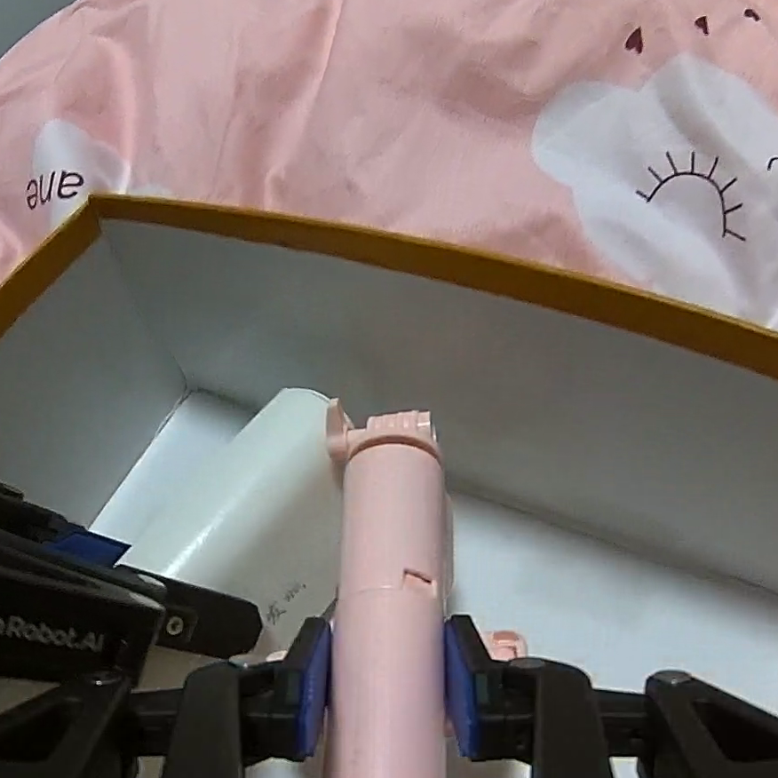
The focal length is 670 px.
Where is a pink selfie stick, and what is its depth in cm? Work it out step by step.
Position in the image: (391, 551)
Opposite edges: (334, 606), (444, 609)
Size in pixels = √((444 - 334)² + (609 - 606)²) = 110 px
Physical size ≈ 2.4 cm
Distance from the camera = focal length × physical size / size in pixels = 670 × 2.4 / 110 = 14.6 cm
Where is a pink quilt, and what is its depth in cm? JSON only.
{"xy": [400, 72], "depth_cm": 29.6}
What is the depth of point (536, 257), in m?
0.275
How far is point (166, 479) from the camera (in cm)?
28.1
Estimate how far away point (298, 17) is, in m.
0.321
